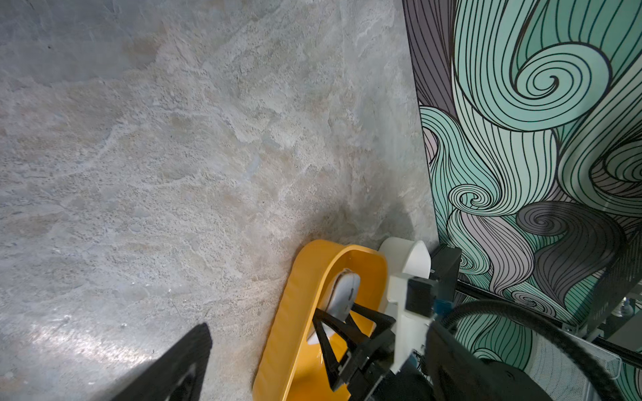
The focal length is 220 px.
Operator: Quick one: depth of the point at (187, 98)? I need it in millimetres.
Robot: about 181 millimetres
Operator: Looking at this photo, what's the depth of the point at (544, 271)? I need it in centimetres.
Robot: about 63.7 centimetres
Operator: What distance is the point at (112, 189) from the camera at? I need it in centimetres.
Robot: about 16.0 centimetres
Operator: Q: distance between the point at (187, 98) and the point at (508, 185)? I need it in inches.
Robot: about 25.3 inches
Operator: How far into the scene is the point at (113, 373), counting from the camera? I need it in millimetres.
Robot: about 181 millimetres
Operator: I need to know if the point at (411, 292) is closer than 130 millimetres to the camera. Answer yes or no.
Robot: no
